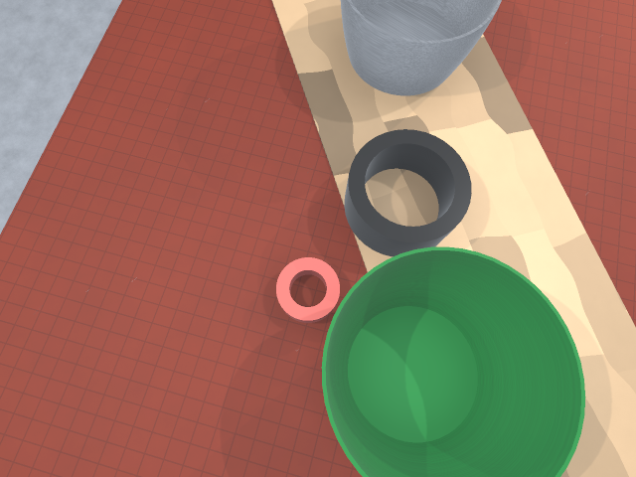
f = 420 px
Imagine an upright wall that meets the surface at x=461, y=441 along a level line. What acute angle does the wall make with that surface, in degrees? 18 degrees.
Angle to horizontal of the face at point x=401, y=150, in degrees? 90 degrees.
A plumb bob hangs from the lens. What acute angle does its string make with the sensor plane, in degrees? 73 degrees.
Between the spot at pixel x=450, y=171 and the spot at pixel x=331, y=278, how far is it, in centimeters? 13.7 centimeters.
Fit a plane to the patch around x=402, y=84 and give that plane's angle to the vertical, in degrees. 12 degrees.
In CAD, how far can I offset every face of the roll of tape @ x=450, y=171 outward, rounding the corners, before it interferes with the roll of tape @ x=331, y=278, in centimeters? 4.0 centimeters.
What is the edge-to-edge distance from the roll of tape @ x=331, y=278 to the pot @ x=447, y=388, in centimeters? 2.1 centimeters.
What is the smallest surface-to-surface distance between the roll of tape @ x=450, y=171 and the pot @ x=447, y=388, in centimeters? 2.8 centimeters.
